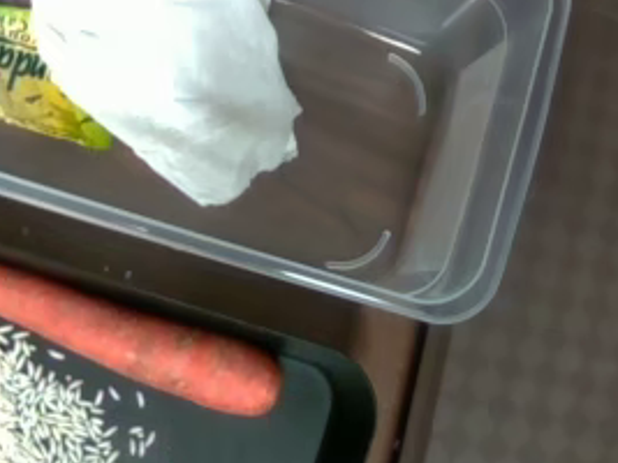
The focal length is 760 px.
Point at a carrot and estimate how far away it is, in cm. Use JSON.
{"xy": [188, 362], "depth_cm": 28.4}
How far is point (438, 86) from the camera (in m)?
0.339
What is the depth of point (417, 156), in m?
0.337
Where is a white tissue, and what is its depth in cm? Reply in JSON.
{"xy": [158, 42], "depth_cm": 29.1}
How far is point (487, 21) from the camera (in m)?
0.287
